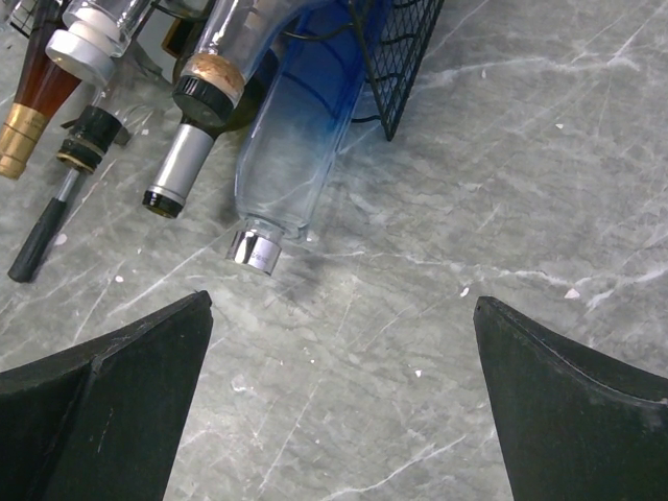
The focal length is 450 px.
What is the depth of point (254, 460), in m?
0.33
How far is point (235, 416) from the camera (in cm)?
34.0
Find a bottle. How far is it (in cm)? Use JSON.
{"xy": [46, 84], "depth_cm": 40.2}
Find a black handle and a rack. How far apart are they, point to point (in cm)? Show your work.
Black handle: pixel (22, 271), depth ≈ 40.0 cm
Rack: pixel (394, 60), depth ≈ 38.9 cm
Difference in the image plane ≈ 37.8 cm
Depth difference = 40.0 - 38.9 = 1.1 cm
Straight-line distance = sqrt(difference in the image plane^2 + depth difference^2) = sqrt(37.8^2 + 1.1^2) = 37.8 cm
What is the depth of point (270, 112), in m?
0.31
